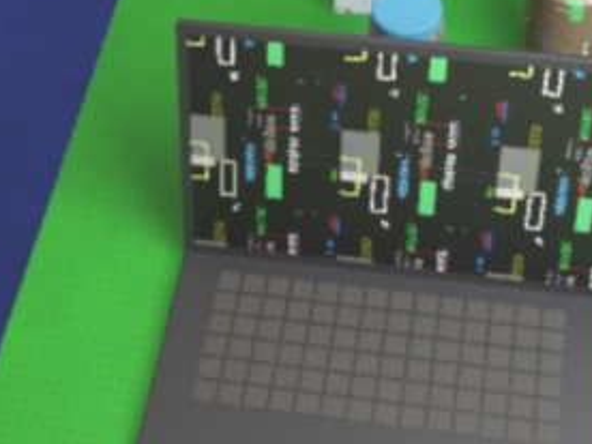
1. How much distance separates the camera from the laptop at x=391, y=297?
Estimated at 1037 mm.
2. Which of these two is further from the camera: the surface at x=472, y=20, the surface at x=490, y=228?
The surface at x=472, y=20 sits farther back.
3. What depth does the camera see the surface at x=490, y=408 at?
About 980 mm from the camera.
